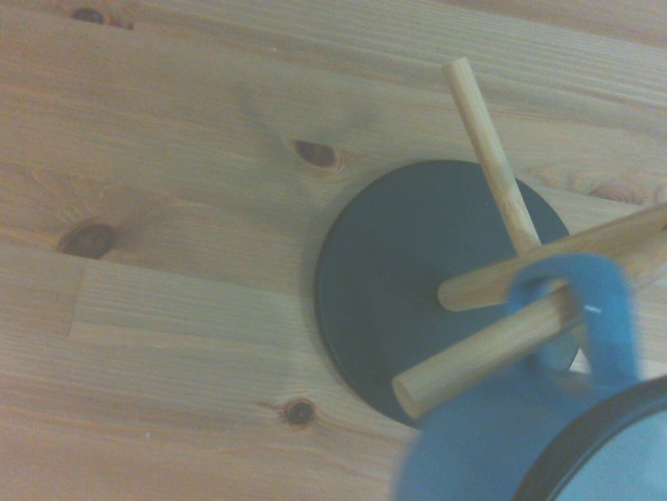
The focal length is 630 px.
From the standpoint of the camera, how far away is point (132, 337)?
0.355 metres

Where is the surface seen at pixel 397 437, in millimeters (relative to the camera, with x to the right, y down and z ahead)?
(36, 106, 358)

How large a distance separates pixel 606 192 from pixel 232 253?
0.231 meters

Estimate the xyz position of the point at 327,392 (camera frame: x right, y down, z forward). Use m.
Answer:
(-0.003, 0.081, 0.359)

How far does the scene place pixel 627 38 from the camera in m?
0.411

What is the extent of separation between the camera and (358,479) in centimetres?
35.3

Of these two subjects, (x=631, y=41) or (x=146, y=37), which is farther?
(x=631, y=41)

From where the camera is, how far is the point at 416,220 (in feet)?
1.205

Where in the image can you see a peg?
(489, 346)

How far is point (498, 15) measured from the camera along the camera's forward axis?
406 millimetres

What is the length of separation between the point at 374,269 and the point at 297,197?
6.4 cm

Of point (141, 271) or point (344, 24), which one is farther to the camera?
point (344, 24)

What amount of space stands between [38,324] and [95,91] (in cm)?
13.9

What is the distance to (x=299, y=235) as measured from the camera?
372 mm

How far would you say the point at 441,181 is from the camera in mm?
373

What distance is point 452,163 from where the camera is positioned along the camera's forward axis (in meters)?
0.376

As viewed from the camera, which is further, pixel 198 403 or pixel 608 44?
pixel 608 44

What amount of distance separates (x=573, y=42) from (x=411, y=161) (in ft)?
0.434
